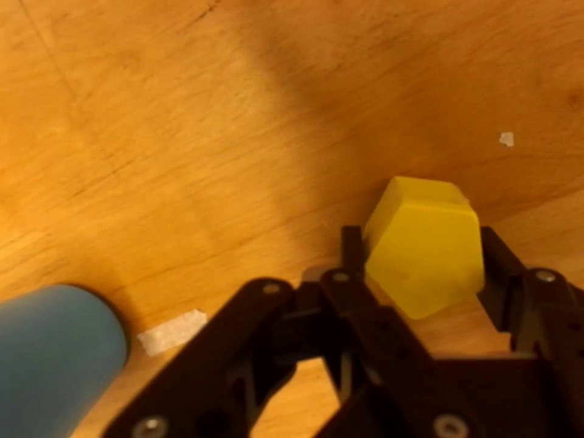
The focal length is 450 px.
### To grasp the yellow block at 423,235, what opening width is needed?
3.5 centimetres

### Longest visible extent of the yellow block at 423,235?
5.0 centimetres

